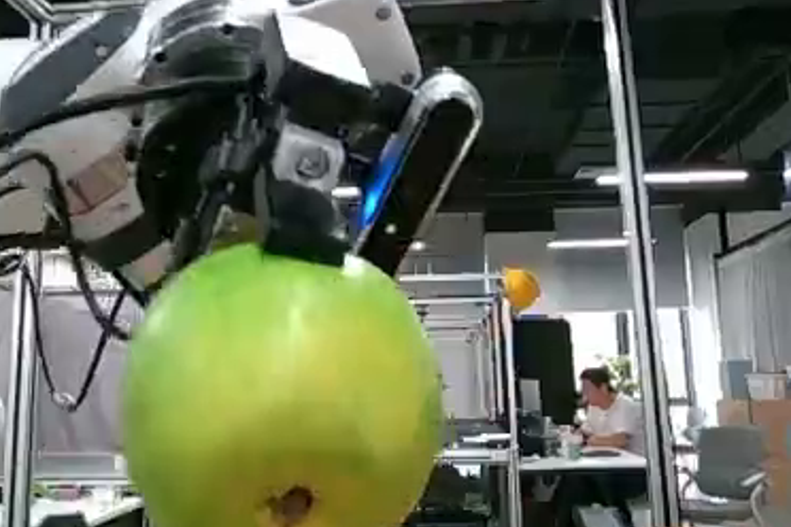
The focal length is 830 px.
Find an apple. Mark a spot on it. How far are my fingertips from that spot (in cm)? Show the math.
Where the fingertips would meet: pixel (340, 512), depth: about 15.6 cm
Apple: pixel (281, 381), depth: about 19.8 cm
Forward = object depth - fingertip depth = 19.8 - 15.6 = 4.2 cm
Right of the fingertips: about -1.6 cm
Down from the fingertips: about -1.7 cm
Distance = sqrt(forward^2 + right^2 + down^2) = sqrt(4.2^2 + (-1.6)^2 + (-1.7)^2) = 4.8 cm
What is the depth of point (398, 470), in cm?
21.1
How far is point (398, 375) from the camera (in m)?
0.215
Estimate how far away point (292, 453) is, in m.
0.197
